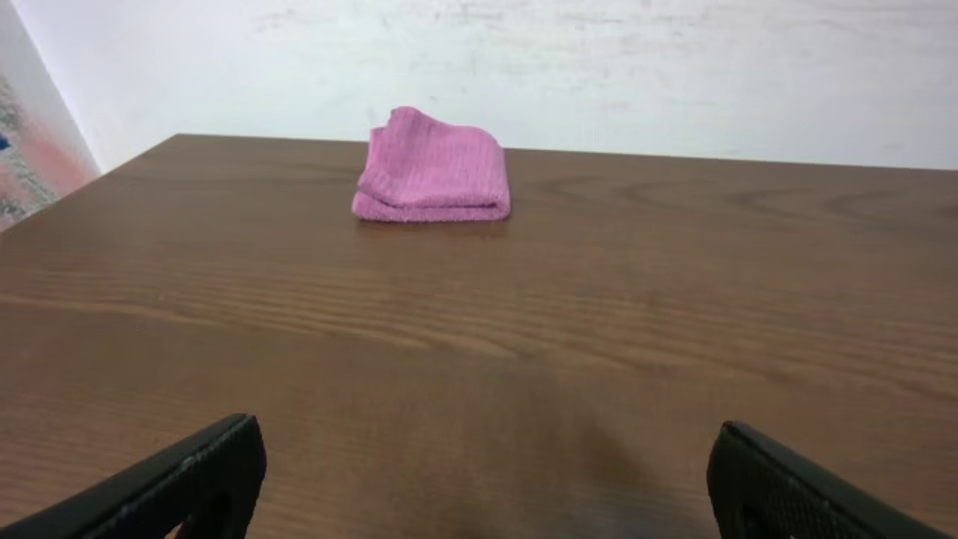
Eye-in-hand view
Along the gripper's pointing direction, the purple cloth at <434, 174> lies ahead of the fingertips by 41 centimetres.
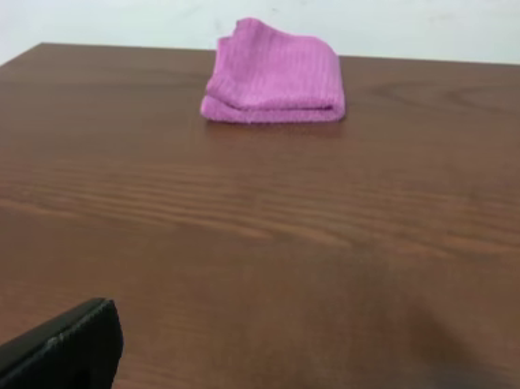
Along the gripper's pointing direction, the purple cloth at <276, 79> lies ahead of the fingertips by 41 centimetres.
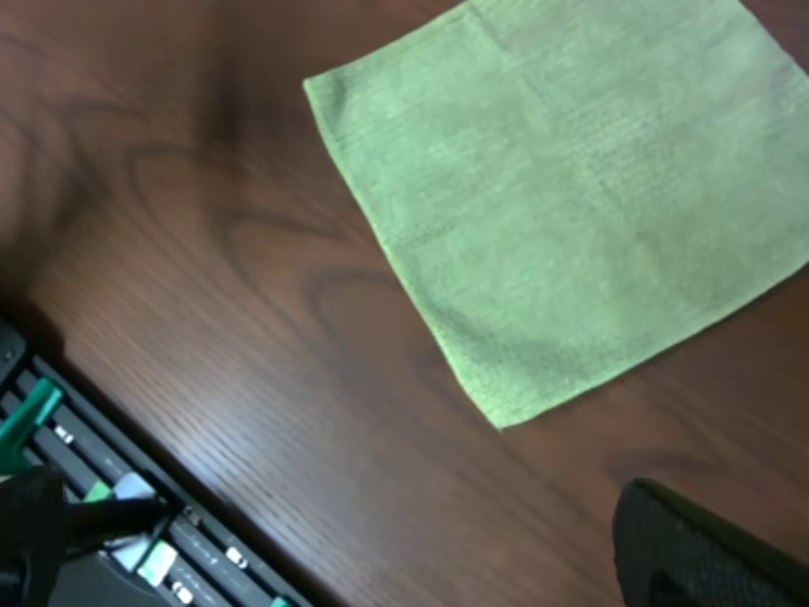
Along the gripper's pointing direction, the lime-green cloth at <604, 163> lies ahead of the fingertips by 32 centimetres.
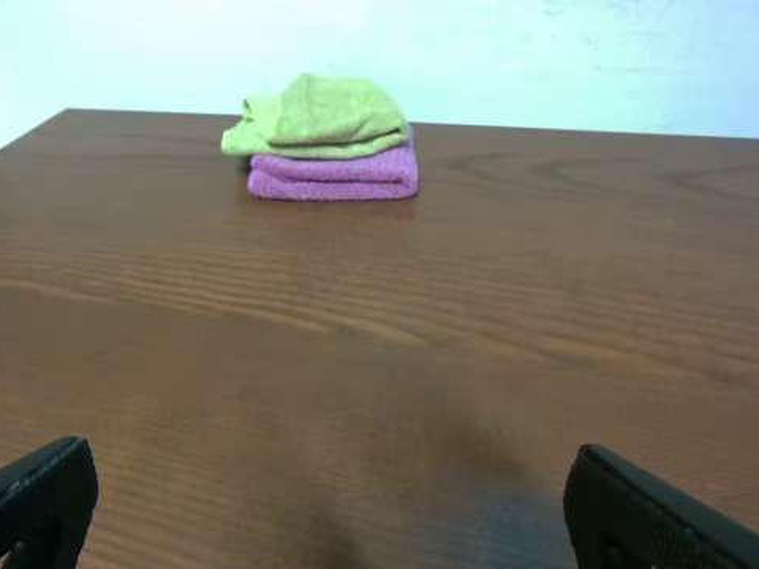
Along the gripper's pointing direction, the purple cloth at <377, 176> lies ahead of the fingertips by 38 centimetres.
